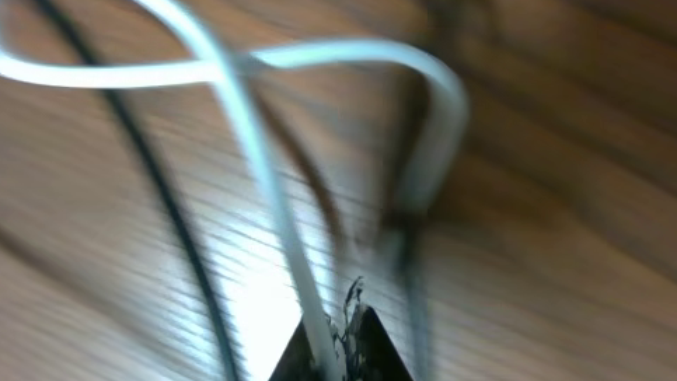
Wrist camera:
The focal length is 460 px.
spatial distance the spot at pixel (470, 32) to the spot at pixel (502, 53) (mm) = 9
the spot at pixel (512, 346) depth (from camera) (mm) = 120
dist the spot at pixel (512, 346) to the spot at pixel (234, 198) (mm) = 84
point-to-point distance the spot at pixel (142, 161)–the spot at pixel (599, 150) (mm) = 119
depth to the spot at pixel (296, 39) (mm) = 115
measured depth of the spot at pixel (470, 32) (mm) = 109
